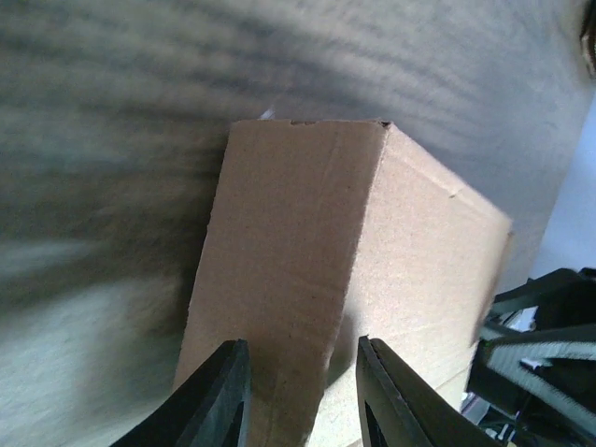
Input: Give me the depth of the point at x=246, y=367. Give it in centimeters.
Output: ~9.0 cm
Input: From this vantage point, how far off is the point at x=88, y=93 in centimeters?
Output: ~8.9 cm
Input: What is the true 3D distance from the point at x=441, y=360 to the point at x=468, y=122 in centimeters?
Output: ~16.5 cm
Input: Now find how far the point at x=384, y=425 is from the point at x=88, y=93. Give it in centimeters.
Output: ~10.0 cm
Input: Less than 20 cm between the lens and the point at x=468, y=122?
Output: No
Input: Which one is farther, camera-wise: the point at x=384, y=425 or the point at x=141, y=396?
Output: The point at x=141, y=396
